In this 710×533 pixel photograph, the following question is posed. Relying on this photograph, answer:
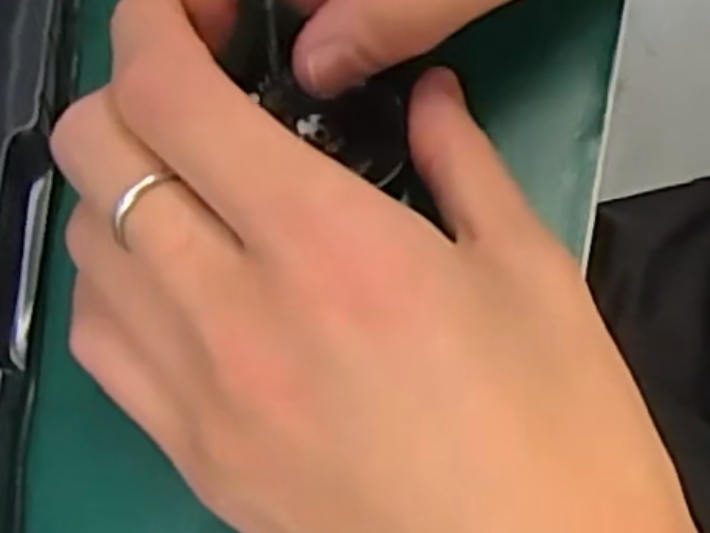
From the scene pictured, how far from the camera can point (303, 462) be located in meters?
0.17

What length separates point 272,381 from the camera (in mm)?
163

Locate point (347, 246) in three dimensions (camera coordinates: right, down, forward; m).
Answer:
(-0.001, -0.003, 0.158)

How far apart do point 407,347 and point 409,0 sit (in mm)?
81

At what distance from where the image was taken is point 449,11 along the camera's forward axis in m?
0.20

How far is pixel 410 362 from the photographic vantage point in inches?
6.18

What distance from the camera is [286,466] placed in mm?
166

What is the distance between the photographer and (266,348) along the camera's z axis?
0.16 m

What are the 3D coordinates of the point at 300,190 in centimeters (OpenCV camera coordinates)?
(-0.9, -1.2, 16.0)

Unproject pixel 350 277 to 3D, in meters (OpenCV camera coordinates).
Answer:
(-0.001, 0.002, 0.157)

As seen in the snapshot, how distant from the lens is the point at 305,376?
0.16 meters

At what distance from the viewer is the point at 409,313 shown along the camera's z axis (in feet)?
0.52

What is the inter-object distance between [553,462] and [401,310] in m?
0.04

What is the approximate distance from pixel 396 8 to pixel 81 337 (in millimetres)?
93

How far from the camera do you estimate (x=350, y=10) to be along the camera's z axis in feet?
0.67
